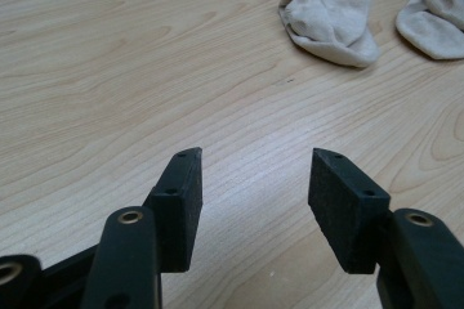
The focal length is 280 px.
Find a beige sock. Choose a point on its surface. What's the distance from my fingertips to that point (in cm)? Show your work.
Where the fingertips would meet: pixel (253, 173), depth ≈ 11.4 cm
Beige sock: pixel (325, 22), depth ≈ 23.2 cm
Ahead = object depth - fingertip depth = 23.2 - 11.4 = 11.8 cm
Right of the fingertips ≈ 7.0 cm
Down from the fingertips ≈ -11.8 cm
Distance = √(ahead² + right² + down²) = √(11.8² + 7.0² + (-11.8)²) = 18.1 cm
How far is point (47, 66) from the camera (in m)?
0.216
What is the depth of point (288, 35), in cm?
25.7
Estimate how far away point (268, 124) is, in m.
0.194
